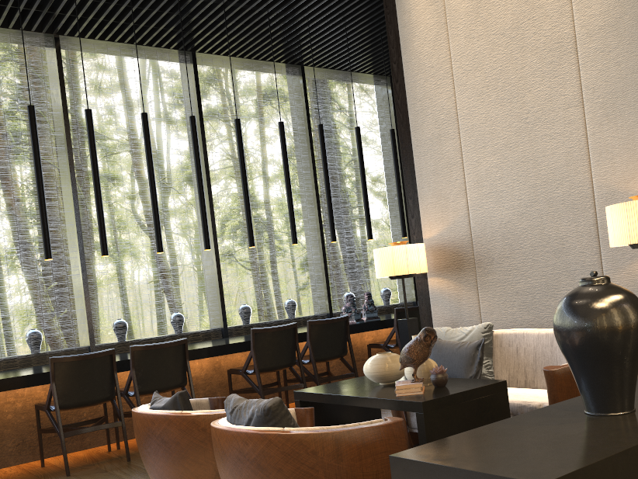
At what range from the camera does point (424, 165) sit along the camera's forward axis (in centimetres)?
509

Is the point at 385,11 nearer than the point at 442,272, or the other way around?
the point at 442,272

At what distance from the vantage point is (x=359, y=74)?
945 centimetres

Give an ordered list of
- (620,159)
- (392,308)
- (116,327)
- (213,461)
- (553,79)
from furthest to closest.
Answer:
(392,308), (116,327), (553,79), (620,159), (213,461)

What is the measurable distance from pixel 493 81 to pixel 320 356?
284cm

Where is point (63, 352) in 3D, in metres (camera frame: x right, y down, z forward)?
(-2.53, 1.11, 6.78)

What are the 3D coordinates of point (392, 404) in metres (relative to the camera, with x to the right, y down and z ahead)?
(0.34, 0.76, 3.13)

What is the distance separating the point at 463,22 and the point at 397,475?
354 cm

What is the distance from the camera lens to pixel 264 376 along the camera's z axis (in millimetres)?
6600

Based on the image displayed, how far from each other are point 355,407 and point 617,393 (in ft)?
6.41

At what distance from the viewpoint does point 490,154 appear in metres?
4.59

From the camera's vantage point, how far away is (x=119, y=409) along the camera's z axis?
499 centimetres

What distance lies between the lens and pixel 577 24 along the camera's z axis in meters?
4.05

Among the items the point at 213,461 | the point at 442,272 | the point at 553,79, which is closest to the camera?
the point at 213,461

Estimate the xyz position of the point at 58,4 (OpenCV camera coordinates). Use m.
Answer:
(-2.38, -2.15, 6.54)

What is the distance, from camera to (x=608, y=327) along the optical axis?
7.27 feet

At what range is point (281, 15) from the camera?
7277 mm

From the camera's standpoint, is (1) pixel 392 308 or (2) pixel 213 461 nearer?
(2) pixel 213 461

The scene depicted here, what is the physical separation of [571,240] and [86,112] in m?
4.11

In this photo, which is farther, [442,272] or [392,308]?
[392,308]

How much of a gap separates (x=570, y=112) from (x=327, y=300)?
4993 millimetres

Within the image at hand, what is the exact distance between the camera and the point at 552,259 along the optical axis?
4.23 metres

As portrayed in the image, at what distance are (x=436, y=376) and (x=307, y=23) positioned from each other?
528cm
